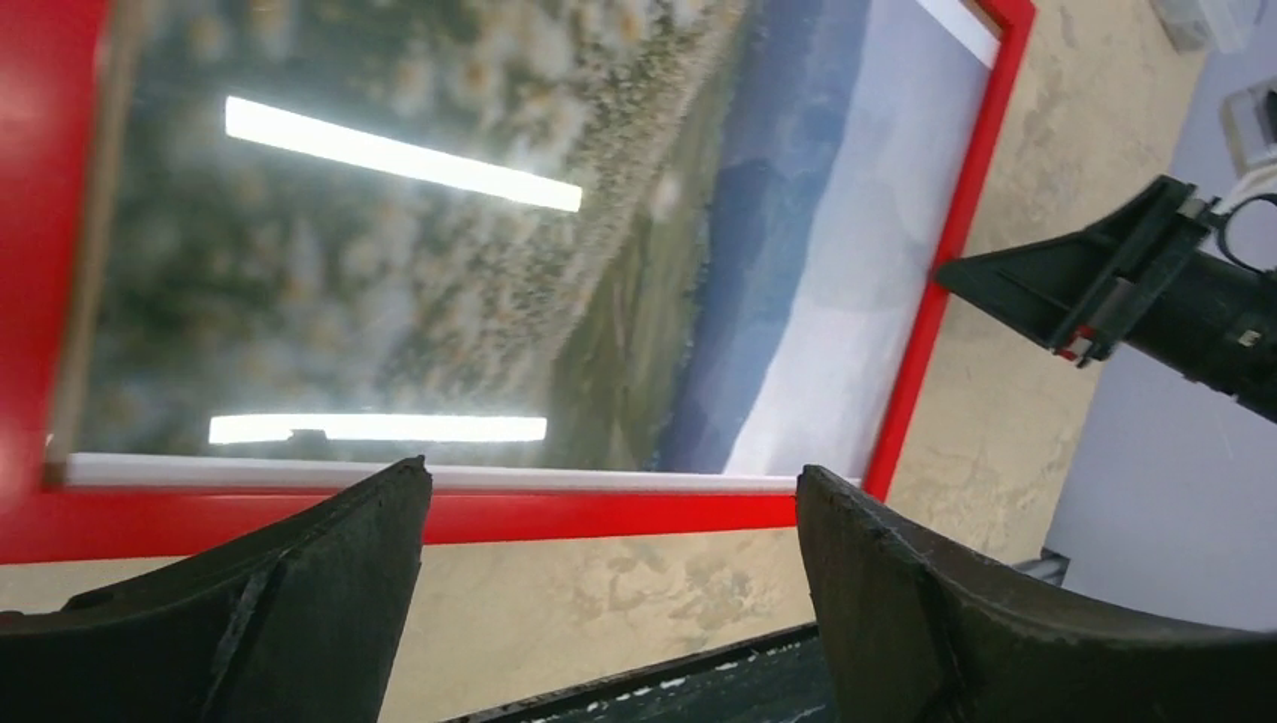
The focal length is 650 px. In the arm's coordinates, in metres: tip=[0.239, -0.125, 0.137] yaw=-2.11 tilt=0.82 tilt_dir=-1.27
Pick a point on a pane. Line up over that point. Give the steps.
Pane: pixel (524, 232)
Where the gripper would land: (436, 361)
Error right in the picture ≈ 0.038 m
Error up in the picture ≈ 0.046 m
Picture right, in the arm's axes = (cos(yaw), sin(yaw)) = (cos(-2.11), sin(-2.11)) = (-0.513, -0.858)
Picture up, in the arm's axes = (-sin(yaw), cos(yaw)) = (0.858, -0.513)
Move = error right × picture right + error up × picture up = 0.038 × (-0.513, -0.858) + 0.046 × (0.858, -0.513) = (0.020, -0.056) m
Goal = tip + move = (0.239, -0.125) + (0.020, -0.056) = (0.259, -0.181) m
Distance to move = √(0.020² + (-0.056)²) = 0.059 m
Already lined up (within 0.02 m)? 0.059 ≥ 0.02, so no
